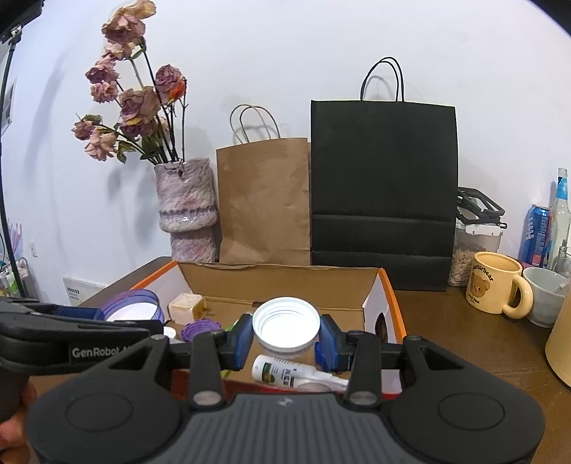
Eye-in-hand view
1. Which is closer to the camera if you compare the white cap at pixel (x=286, y=322) and point (x=176, y=231)?
The white cap at pixel (x=286, y=322)
2. Which is the more faraway one, point (x=291, y=128) or point (x=411, y=171)?
Point (x=291, y=128)
3. Let me know the depth of point (x=152, y=293).
21.1 centimetres
4. Where along the depth axis is point (x=262, y=227), counting from the camera?
51.8 centimetres
5. How far back from the lens is point (x=217, y=274)?
41.2 centimetres
6. If I'm looking through this camera, how far away is point (x=328, y=45)?
42.1 centimetres
7. Measure point (x=262, y=227) to the white cap at pixel (x=286, y=322), straight line.
39.0 centimetres
